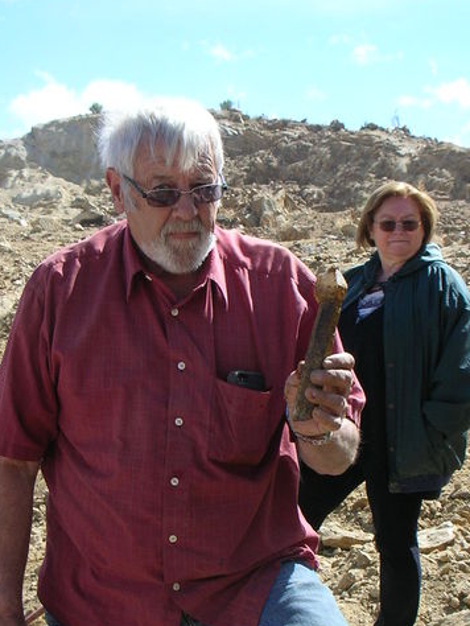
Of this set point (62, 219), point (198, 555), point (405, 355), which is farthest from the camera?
point (62, 219)

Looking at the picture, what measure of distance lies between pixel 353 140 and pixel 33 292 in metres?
14.6

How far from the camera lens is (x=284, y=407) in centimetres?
285

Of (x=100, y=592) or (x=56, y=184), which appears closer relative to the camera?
(x=100, y=592)

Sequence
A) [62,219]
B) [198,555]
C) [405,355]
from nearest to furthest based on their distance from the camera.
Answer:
1. [198,555]
2. [405,355]
3. [62,219]

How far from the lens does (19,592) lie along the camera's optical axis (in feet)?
9.49

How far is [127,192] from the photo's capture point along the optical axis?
2.92m

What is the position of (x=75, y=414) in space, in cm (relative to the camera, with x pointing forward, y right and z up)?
(281, -42, -27)

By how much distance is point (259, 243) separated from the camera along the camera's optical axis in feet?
9.96

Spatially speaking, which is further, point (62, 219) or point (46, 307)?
point (62, 219)

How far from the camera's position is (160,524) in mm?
2681

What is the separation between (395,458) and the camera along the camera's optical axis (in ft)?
14.4

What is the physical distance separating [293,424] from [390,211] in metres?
2.20

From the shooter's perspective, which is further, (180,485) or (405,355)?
(405,355)

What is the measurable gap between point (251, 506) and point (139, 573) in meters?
0.34

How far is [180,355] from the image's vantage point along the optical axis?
280 cm

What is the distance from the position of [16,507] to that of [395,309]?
2.09 m

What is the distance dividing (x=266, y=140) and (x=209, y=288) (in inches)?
612

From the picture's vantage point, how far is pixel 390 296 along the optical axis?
454cm

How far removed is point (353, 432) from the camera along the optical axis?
9.20 feet

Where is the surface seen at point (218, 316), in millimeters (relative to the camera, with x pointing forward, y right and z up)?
(2873, -44, -10)

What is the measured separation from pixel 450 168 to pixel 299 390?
42.8ft

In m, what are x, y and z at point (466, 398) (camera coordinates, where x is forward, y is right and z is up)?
(4.42, 0.95, -0.35)
